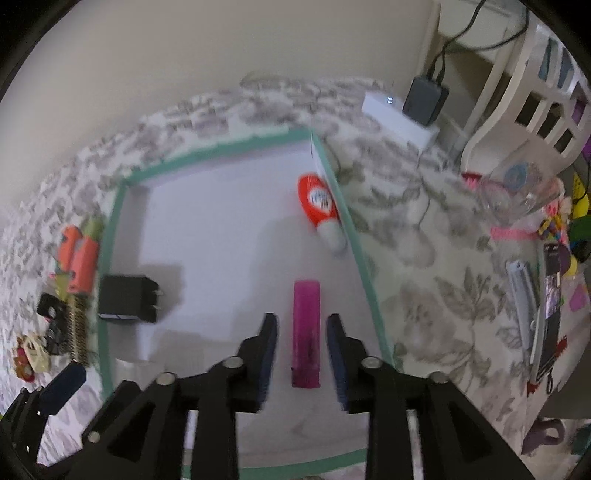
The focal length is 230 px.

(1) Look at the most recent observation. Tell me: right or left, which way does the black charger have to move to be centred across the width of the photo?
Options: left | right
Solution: right
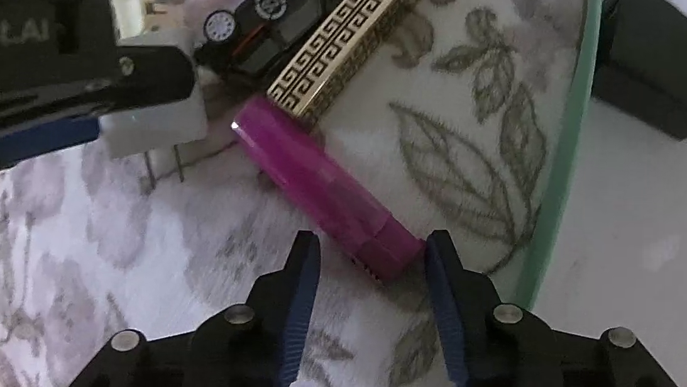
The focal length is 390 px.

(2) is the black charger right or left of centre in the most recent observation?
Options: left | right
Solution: right
